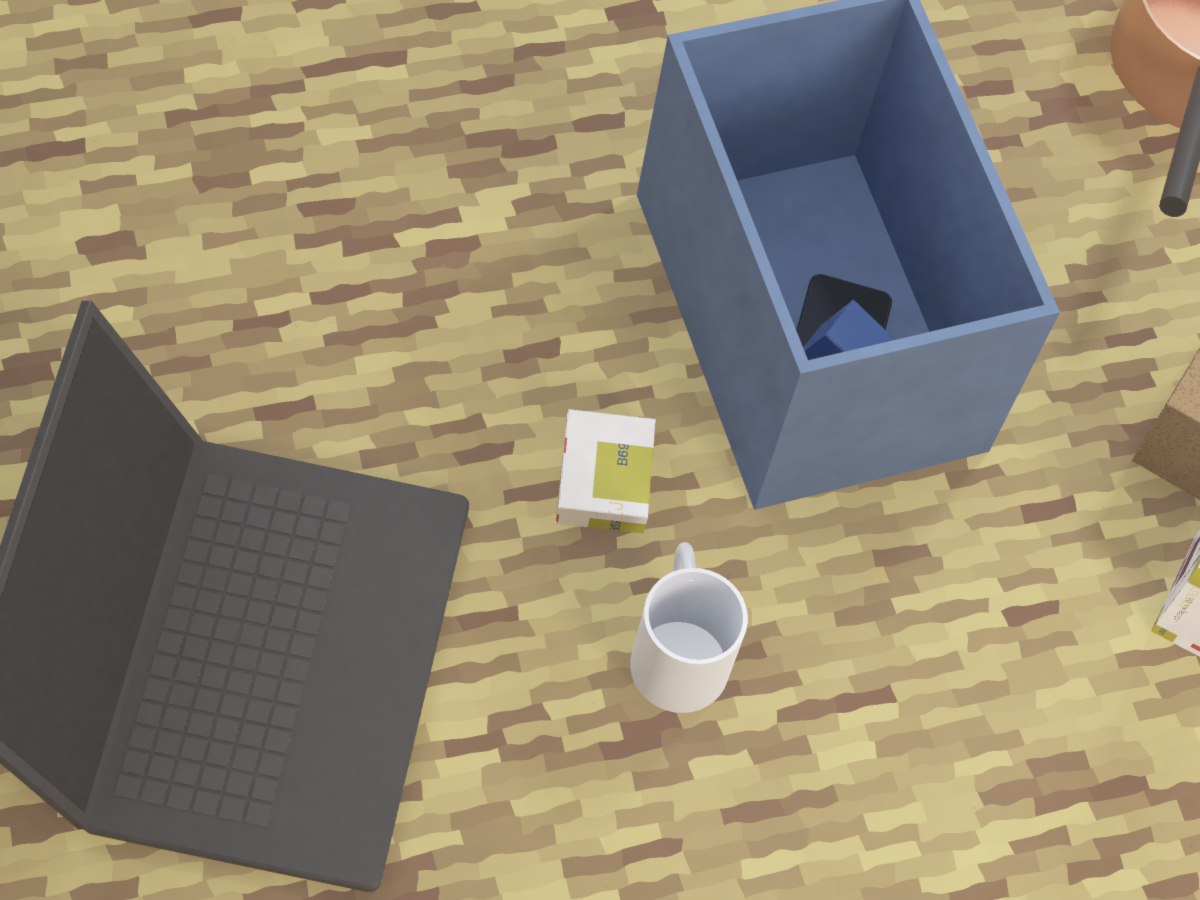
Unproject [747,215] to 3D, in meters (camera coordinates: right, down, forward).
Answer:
(0.107, -0.170, 1.807)

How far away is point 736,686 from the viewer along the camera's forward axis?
1.876 m

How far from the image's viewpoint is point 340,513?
189.6cm

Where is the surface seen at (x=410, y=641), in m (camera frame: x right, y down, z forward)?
(-0.141, 0.142, 1.855)

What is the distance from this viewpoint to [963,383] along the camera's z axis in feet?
6.079

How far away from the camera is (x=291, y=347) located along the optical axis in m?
1.973

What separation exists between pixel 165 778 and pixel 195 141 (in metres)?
0.556

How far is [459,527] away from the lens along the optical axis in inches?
74.85

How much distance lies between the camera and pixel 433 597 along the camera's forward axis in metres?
1.873

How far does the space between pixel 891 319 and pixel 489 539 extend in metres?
0.386

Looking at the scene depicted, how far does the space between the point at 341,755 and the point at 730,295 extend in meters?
0.446

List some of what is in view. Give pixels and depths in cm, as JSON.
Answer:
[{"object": "laptop", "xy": [213, 631], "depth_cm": 184.4}]

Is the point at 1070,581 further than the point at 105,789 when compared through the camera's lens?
Yes

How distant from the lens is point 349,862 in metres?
1.773

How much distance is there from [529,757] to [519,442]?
261 mm

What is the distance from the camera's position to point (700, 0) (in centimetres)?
216.7

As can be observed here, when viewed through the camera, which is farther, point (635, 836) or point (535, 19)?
point (535, 19)

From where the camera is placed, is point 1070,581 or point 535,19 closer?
point 1070,581
